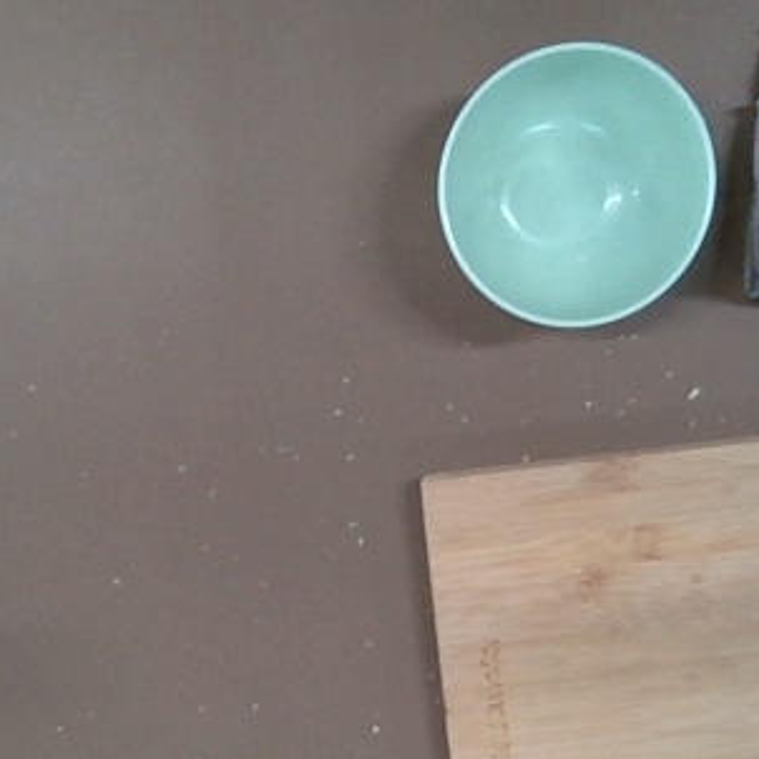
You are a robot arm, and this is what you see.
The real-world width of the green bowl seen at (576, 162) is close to 12 cm.
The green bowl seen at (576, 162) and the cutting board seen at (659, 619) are 23 cm apart.
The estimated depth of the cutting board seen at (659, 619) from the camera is 50 cm.
